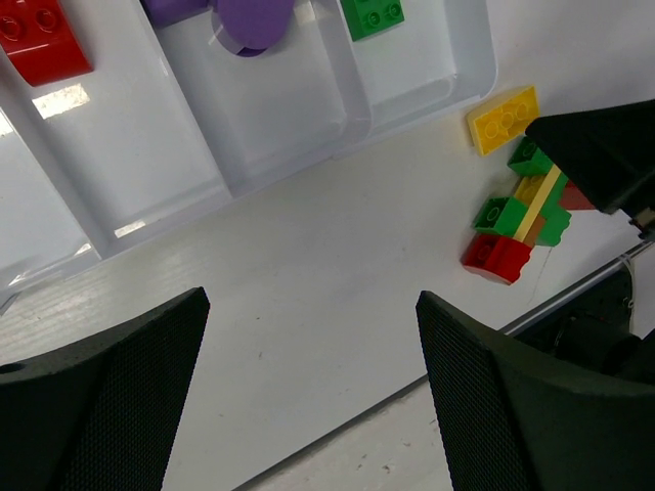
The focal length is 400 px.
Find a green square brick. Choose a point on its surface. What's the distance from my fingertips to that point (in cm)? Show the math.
Where the fingertips would meet: pixel (310, 295), depth ≈ 14.9 cm
Green square brick: pixel (528, 161), depth ≈ 32.9 cm
Ahead = object depth − fingertip depth = 32.9 − 14.9 = 18.0 cm
Right of the fingertips ≈ 17.3 cm
Down from the fingertips ≈ -9.0 cm
Total distance = √(ahead² + right² + down²) = √(18.0² + 17.3² + (-9.0)²) = 26.5 cm
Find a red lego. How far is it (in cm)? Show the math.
Position in the image: (496, 258)
Edge pixels: (469, 246), (522, 267)
Size in pixels = √((522 − 469)² + (267 − 246)²) = 57 px
Actual size ≈ 5.0 cm
Distance from the camera = focal length × actual size / size in pixels = 400 × 5.0 / 57 = 35.1 cm
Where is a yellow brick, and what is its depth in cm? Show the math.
Position in the image: (496, 122)
Edge pixels: (494, 98), (516, 136)
Size in pixels = √((516 − 494)² + (136 − 98)²) = 44 px
Actual size ≈ 3.5 cm
Distance from the camera = focal length × actual size / size in pixels = 400 × 3.5 / 44 = 31.8 cm
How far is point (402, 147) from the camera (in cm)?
31.0
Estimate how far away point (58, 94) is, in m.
0.218
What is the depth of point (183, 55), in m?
0.235
